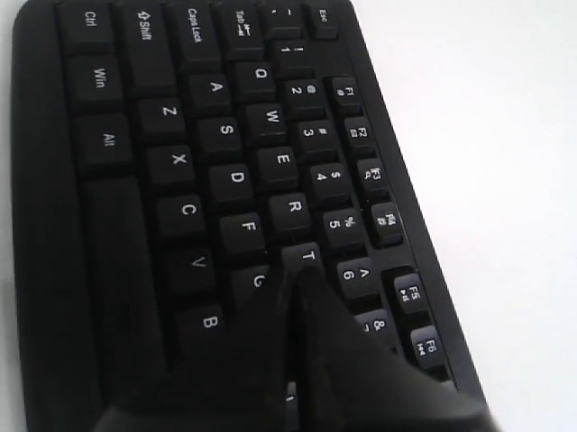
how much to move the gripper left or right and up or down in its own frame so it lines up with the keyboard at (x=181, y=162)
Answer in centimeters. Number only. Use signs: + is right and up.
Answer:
-3.8, 3.0
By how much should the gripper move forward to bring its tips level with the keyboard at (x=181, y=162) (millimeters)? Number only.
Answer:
51
